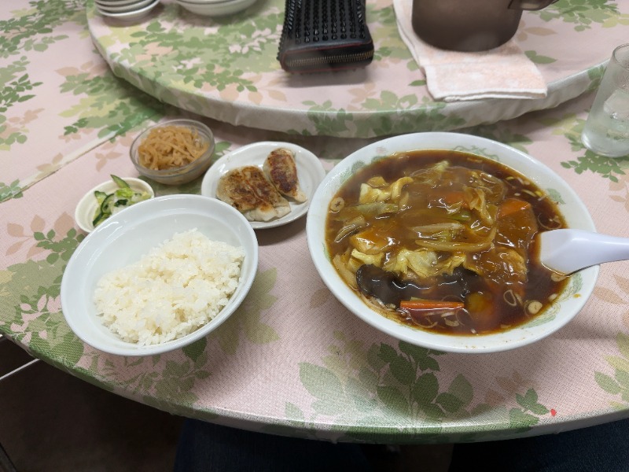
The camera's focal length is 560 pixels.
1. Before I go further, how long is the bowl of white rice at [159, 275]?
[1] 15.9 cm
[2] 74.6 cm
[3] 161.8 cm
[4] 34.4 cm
1
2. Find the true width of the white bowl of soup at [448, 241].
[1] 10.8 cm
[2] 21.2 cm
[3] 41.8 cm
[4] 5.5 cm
2
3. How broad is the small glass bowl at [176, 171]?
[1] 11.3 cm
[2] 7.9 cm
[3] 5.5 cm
2
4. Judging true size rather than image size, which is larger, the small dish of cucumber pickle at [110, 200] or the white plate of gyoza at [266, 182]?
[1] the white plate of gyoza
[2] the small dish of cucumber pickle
1
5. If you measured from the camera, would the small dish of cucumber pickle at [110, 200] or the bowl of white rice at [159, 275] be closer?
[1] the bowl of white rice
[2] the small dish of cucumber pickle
1
